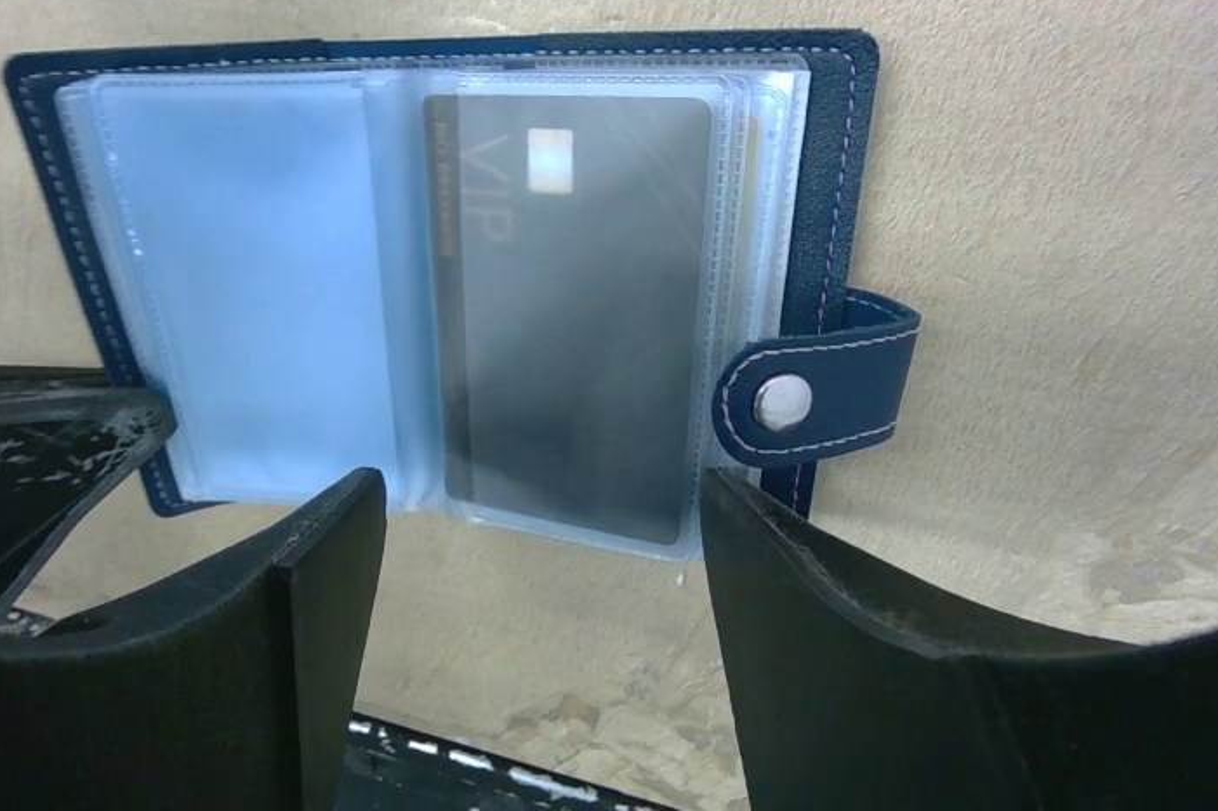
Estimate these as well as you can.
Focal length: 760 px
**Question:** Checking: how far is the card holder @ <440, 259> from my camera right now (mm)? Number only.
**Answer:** 147

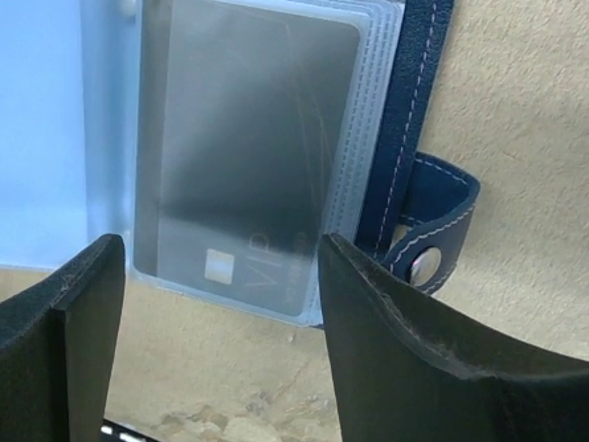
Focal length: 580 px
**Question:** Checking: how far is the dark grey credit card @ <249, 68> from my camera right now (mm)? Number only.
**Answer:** 142

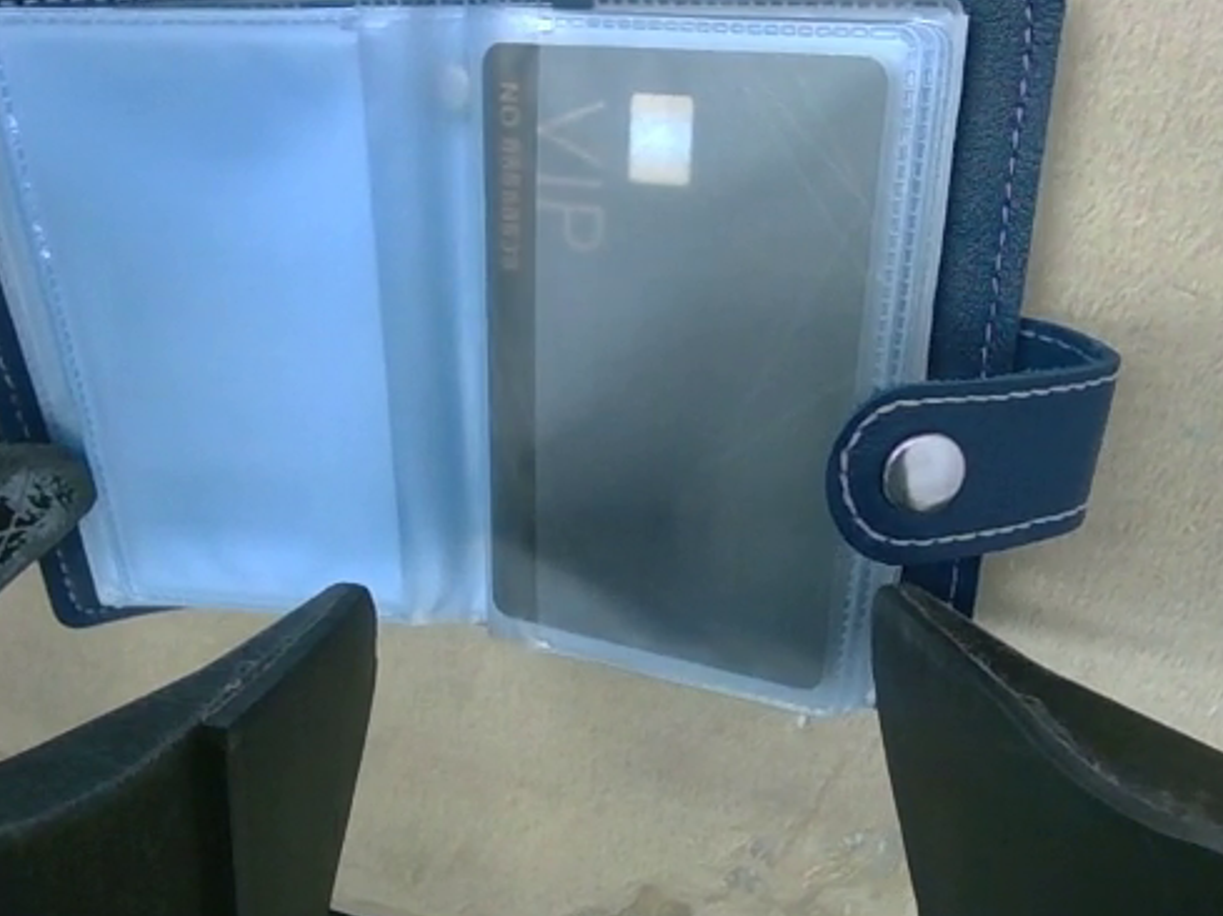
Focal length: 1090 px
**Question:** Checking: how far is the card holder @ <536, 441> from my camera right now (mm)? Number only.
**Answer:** 161

